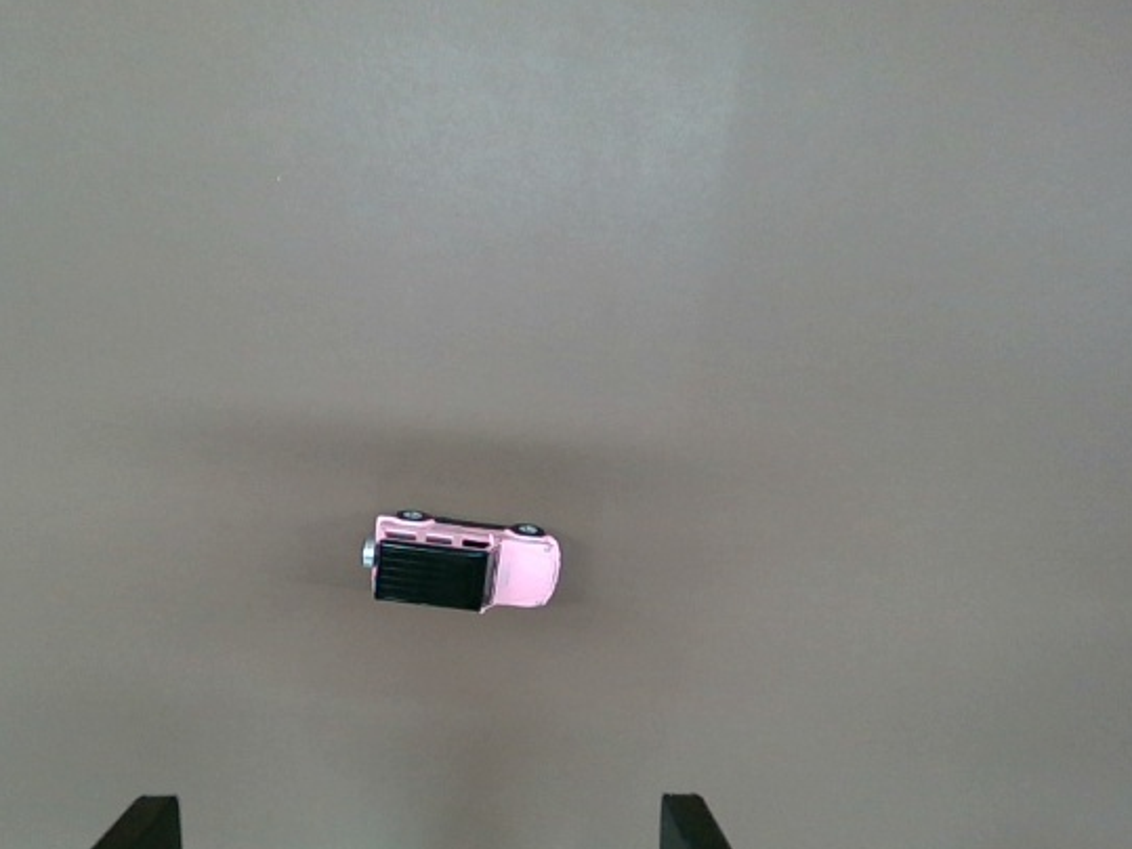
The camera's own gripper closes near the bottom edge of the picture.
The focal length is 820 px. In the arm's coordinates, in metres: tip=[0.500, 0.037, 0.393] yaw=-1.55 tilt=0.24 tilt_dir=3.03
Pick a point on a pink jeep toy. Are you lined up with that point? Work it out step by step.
Pink jeep toy: pixel (429, 562)
Going straight down, the gripper lands at: (476, 405)
Offset right in the image ~ -0.030 m
Offset up in the image ~ -0.090 m
Image right, in the arm's axes = (cos(yaw), sin(yaw)) = (cos(-1.55), sin(-1.55)) = (0.021, -1.000)
Image up, in the arm's axes = (-sin(yaw), cos(yaw)) = (1.000, 0.021)
Move = offset right * image right + offset up * image up = -0.030 * (0.021, -1.000) + (-0.090) * (1.000, 0.021) = (-0.091, 0.028) m
New position = tip + move = (0.500, 0.037) + (-0.091, 0.028) = (0.409, 0.065) m
Length of the move = sqrt((-0.091)**2 + 0.028**2) = 0.095 m
Lined up (within 0.02 m)? 0.095 >= 0.02, so no
